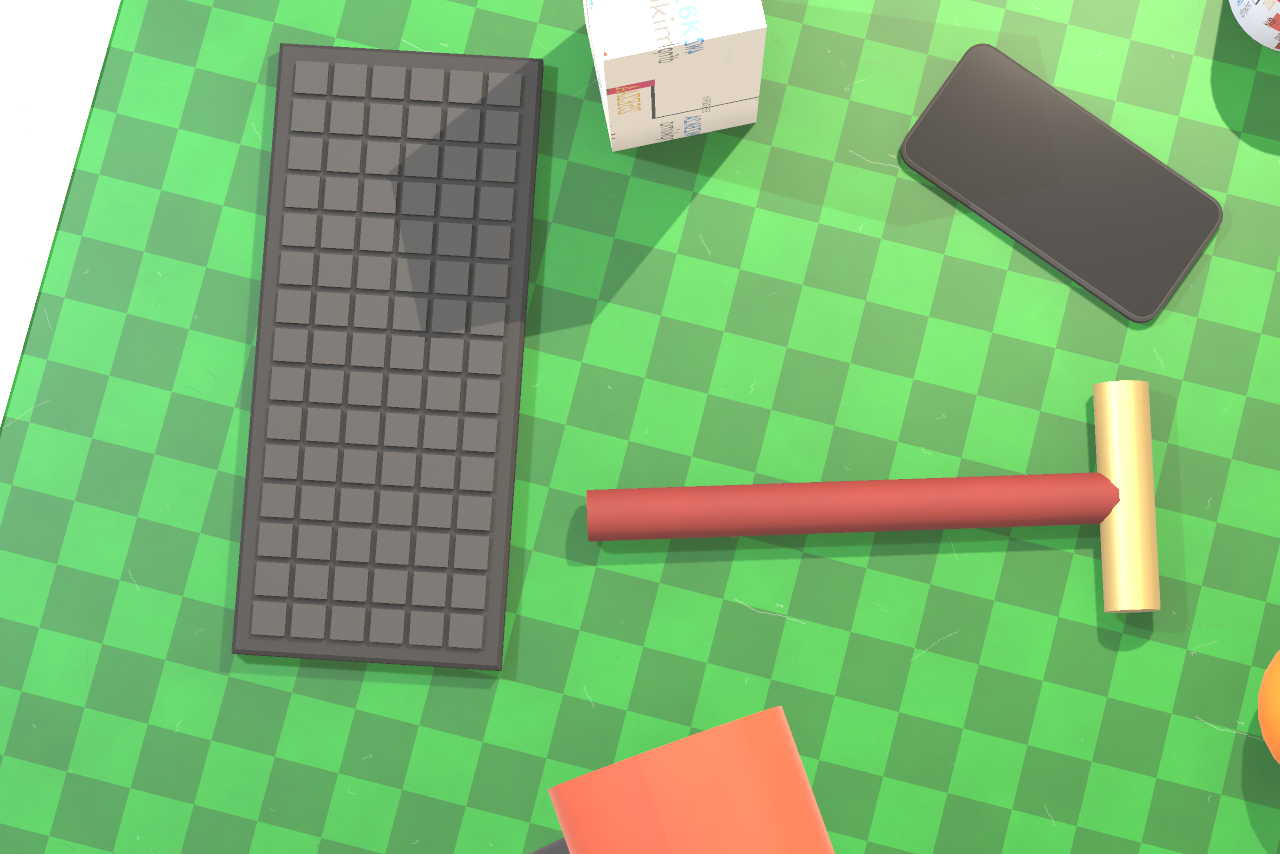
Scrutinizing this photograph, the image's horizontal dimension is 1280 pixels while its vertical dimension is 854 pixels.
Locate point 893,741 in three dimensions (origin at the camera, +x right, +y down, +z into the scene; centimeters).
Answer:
(12.2, 15.2, 150.0)

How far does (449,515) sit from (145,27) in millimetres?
291

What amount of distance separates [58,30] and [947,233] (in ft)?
2.848

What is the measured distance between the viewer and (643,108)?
1.455 m

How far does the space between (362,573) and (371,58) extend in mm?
254

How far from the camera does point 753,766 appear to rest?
2.838 feet

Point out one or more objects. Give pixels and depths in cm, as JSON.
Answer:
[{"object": "keyboard", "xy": [389, 358], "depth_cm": 151.1}]

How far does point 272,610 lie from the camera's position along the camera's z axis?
1494 mm

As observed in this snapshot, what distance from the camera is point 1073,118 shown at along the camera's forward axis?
152.7cm

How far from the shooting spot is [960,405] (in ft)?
4.983

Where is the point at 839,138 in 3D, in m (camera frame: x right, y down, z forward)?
(0.099, -0.143, 1.536)

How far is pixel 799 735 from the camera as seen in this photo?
4.923 ft

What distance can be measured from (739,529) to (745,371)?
0.082 metres

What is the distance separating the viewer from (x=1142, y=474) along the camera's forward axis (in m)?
1.489

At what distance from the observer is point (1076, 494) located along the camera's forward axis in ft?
4.880

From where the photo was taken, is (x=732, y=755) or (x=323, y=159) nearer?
(x=732, y=755)
